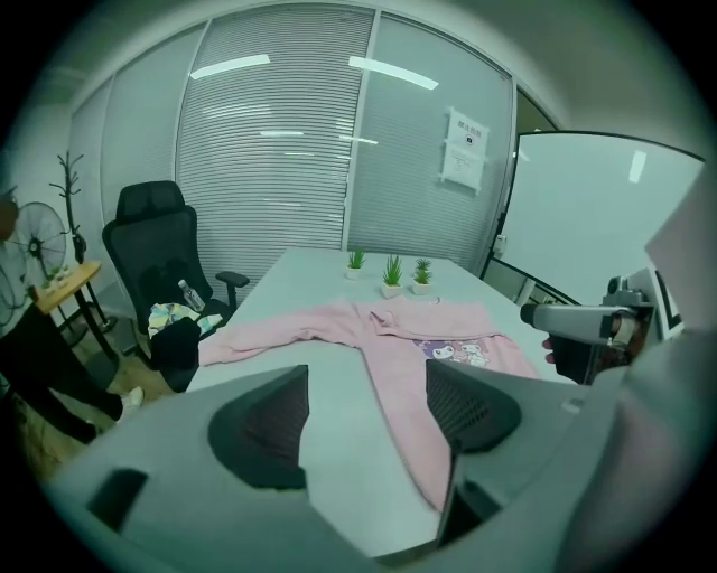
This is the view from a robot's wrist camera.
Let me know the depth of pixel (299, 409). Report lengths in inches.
2.9 inches
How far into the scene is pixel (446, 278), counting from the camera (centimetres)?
74.1 centimetres
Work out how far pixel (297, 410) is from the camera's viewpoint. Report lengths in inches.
2.8 inches
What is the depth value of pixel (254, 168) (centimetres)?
69.8 centimetres
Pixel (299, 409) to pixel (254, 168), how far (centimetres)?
106.3 centimetres
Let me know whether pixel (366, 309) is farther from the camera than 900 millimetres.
no
